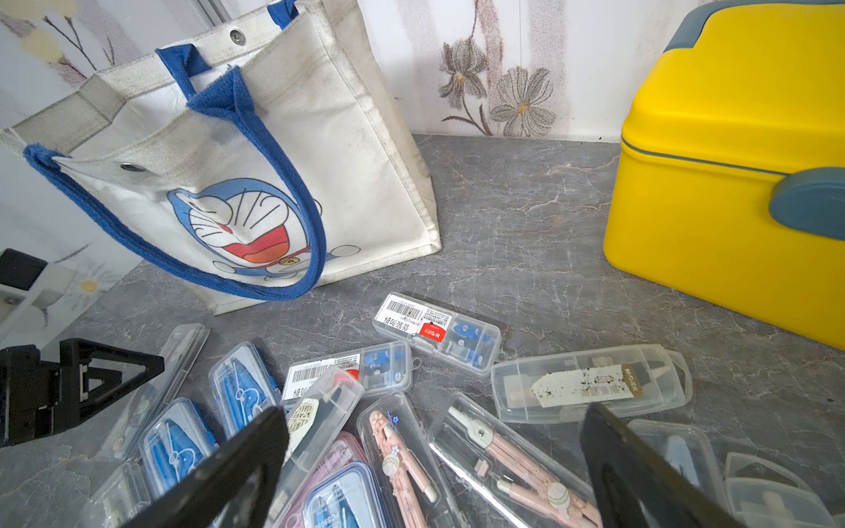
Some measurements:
If the camera pans left, will the yellow box @ (735,119) drift toward the middle of the frame?
no
Would a small pan to the right move the yellow box @ (735,119) closer to the edge of the picture?
no
